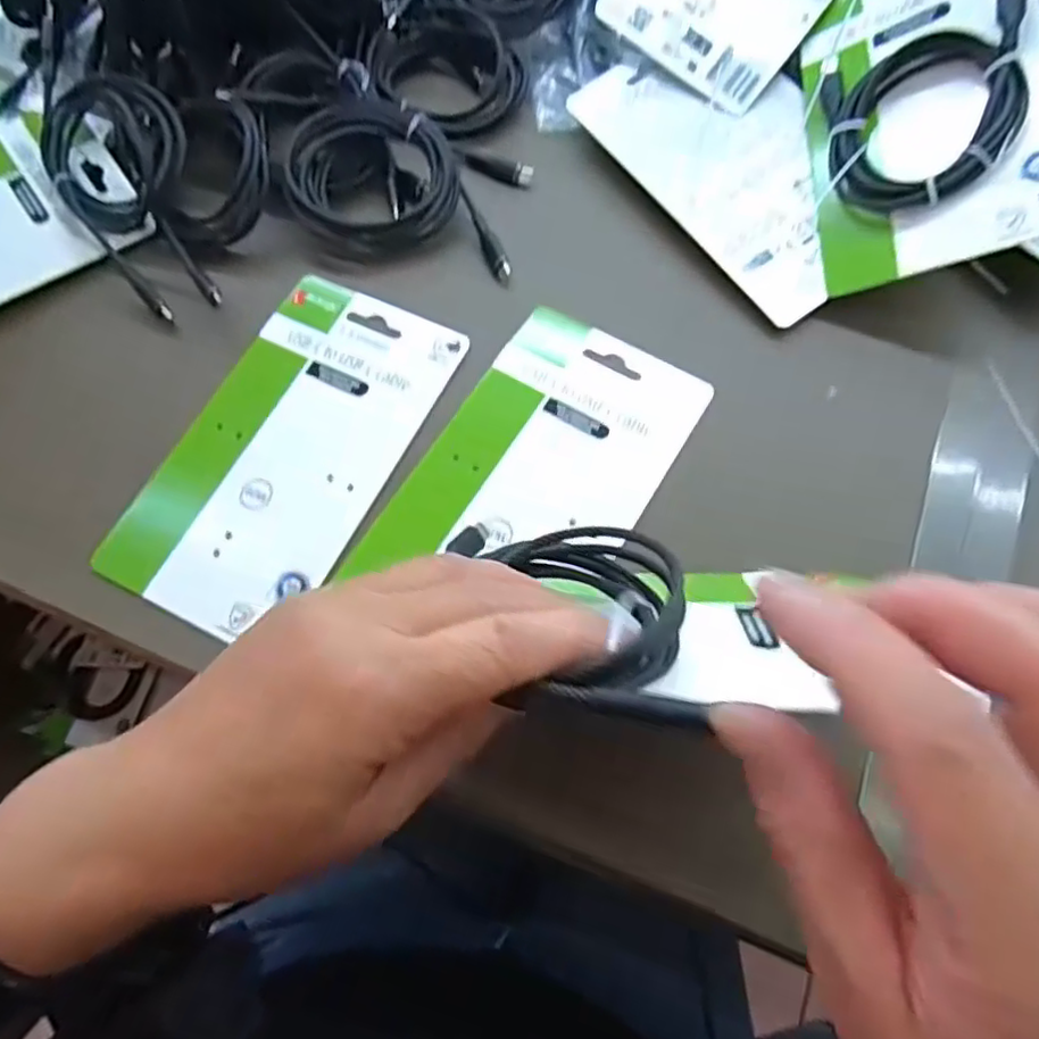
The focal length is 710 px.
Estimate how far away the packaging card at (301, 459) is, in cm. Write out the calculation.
Endpoints: (401, 308), (170, 613)
Real size ≈ 18.0 cm
Size in pixels = sqrt((401 - 170)^2 + (613 - 308)^2) = 383 px
Depth = focal length * real size / size in pixels = 710 * 18.0 / 383 = 33.4 cm
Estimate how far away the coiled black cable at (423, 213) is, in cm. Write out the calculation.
Endpoints: (288, 199), (501, 244)
Real size ≈ 11.5 cm
Size in pixels = sqrt((501 - 288)^2 + (244 - 199)^2) = 218 px
Depth = focal length * real size / size in pixels = 710 * 11.5 / 218 = 37.5 cm
